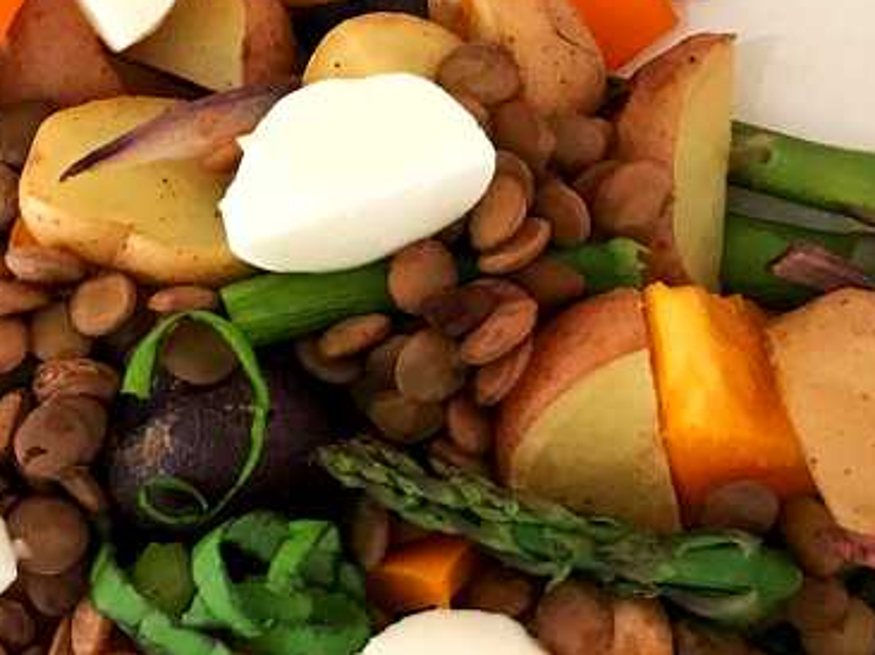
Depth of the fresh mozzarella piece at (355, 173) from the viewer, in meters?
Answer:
Depth: 0.385 metres.
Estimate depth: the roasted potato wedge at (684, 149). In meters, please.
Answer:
The camera is 0.400 metres from the roasted potato wedge at (684, 149).
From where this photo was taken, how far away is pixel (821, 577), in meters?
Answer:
About 0.400 metres from the camera.
